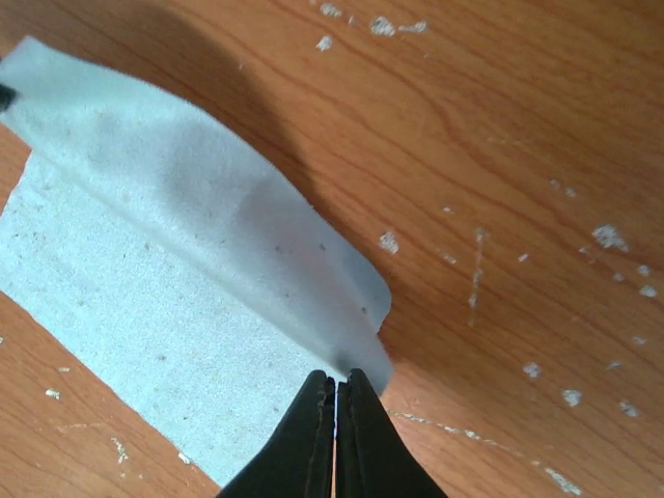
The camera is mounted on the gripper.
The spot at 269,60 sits 11.9 centimetres from the camera.
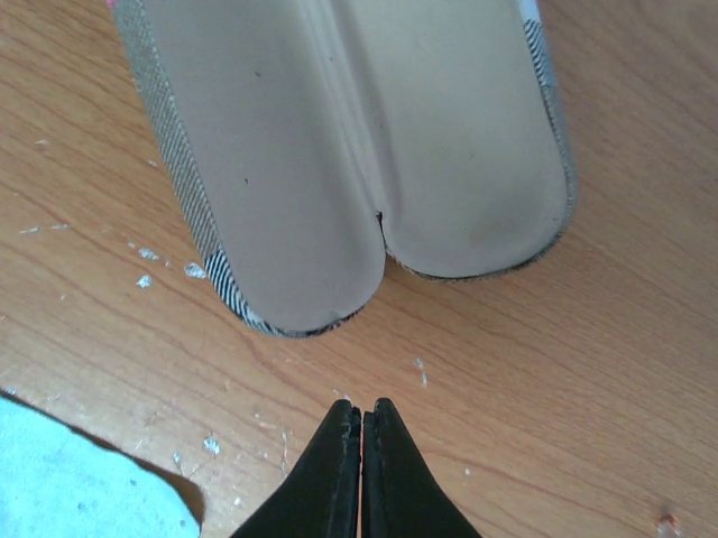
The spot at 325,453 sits 6.7 centimetres from the camera.
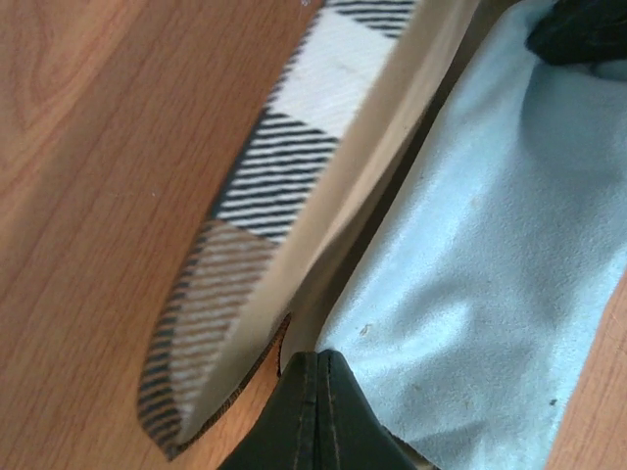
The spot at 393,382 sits 11.4 centimetres from the camera.
